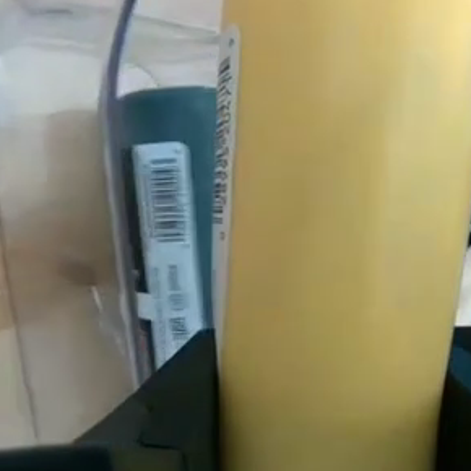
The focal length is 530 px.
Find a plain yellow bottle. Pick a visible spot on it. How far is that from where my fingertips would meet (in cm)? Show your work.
Where the fingertips would meet: pixel (333, 360), depth ≈ 11.0 cm
Plain yellow bottle: pixel (328, 229), depth ≈ 7.0 cm
Ahead = object depth - fingertip depth = 7.0 - 11.0 = -4.0 cm
Right of the fingertips ≈ -0.4 cm
Down from the fingertips ≈ -2.4 cm
Distance = √(ahead² + right² + down²) = √((-4.0)² + (-0.4)² + (-2.4)²) = 4.7 cm
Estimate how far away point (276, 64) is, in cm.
6.8
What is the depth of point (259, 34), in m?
0.069
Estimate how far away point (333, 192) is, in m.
0.069
